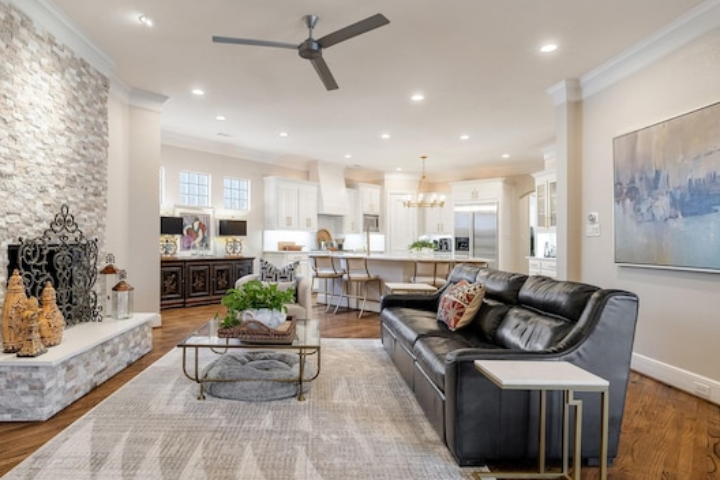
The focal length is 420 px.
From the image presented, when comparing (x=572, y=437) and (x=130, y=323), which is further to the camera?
(x=130, y=323)

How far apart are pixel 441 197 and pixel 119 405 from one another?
935 centimetres

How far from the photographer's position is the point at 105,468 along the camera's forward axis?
6.91 ft

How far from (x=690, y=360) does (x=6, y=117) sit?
18.6 ft

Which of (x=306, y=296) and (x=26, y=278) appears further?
(x=306, y=296)

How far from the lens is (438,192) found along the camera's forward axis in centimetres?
1158

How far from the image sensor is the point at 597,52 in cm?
416

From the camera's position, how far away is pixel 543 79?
486 cm

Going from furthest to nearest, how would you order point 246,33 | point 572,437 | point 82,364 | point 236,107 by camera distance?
point 236,107 > point 246,33 > point 82,364 > point 572,437

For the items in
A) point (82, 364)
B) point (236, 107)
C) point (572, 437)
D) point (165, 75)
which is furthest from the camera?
point (236, 107)

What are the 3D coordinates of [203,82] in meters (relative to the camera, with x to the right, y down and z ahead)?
(-1.86, -1.87, 4.85)

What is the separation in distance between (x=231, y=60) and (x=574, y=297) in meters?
3.79

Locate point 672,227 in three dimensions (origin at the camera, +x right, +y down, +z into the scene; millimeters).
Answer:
(2626, -109, 3661)

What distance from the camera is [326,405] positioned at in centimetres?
303

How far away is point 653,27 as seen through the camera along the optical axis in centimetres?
371

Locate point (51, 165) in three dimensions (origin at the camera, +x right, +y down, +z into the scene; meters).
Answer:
(-2.65, -0.64, 3.44)

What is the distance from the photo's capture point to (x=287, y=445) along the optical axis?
2.42 metres

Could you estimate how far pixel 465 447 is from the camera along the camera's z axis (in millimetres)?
2226

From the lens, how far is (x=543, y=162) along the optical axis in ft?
31.8

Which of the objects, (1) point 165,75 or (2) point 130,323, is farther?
(1) point 165,75

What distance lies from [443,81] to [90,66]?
12.3 ft

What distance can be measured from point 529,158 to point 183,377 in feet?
27.6

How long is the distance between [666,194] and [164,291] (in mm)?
6870
